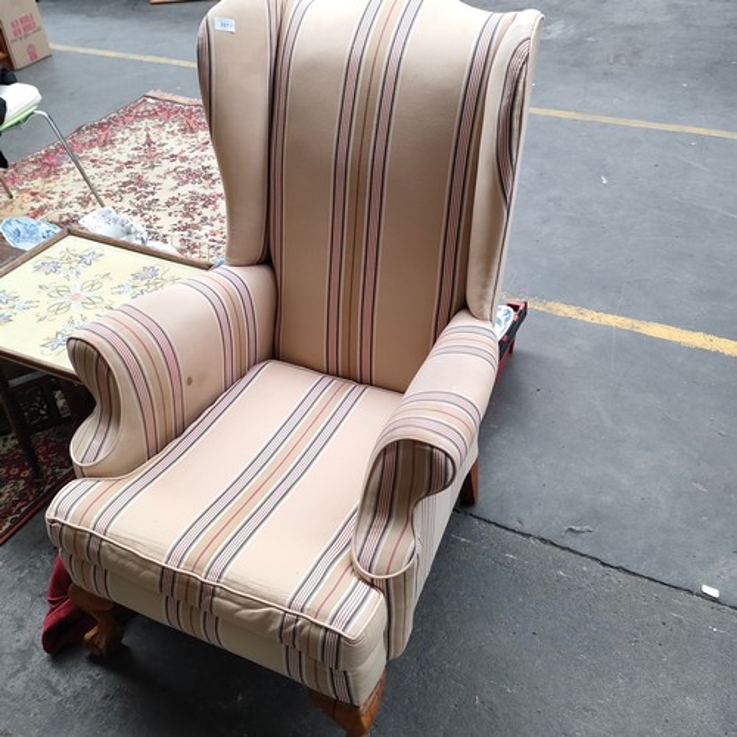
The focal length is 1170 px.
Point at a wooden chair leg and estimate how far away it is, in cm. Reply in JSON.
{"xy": [103, 619], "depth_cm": 223.4}
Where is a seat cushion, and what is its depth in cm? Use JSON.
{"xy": [248, 515], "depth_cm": 202.7}
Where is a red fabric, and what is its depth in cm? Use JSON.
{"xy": [62, 613], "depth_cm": 226.4}
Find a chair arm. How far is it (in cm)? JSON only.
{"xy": [423, 442], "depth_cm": 185.4}
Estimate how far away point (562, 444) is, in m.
2.673
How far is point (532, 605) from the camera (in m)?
2.348
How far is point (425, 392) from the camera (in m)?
1.964
